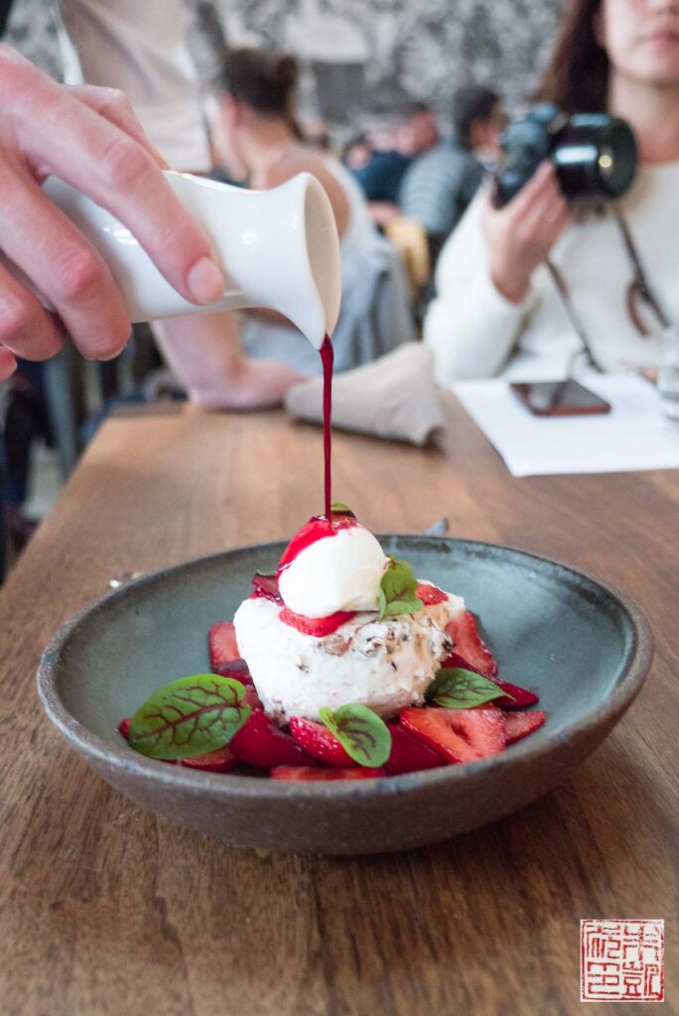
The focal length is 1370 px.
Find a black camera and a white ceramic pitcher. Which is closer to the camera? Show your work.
Black camera: pixel (570, 152), depth ≈ 107.9 cm
White ceramic pitcher: pixel (242, 242), depth ≈ 48.0 cm
Compare the depths: 48.0 < 107.9
Closer: white ceramic pitcher
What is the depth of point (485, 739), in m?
0.439
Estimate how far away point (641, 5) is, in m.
1.092
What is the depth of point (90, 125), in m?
0.482
